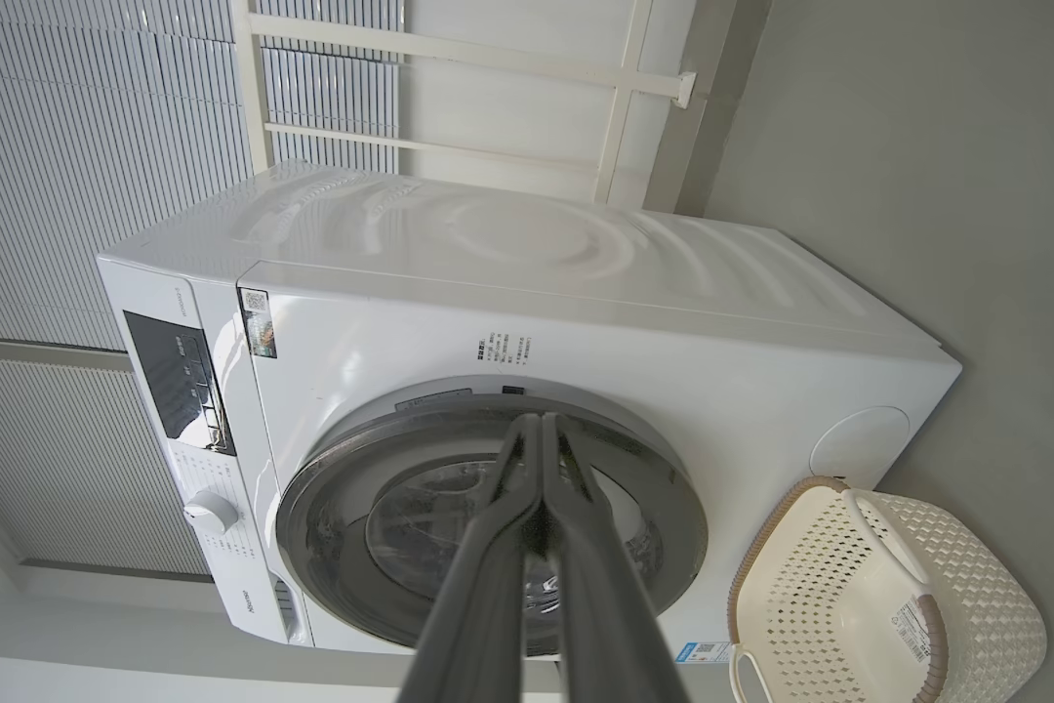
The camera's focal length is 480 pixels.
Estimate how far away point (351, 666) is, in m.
1.849
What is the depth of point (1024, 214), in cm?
43.9
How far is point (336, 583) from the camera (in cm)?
58.7
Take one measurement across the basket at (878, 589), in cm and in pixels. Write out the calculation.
Actual size ≈ 30.0 cm
Opposite edges: (731, 589), (1023, 589)
Size in pixels = 1023 − 731 = 292 px
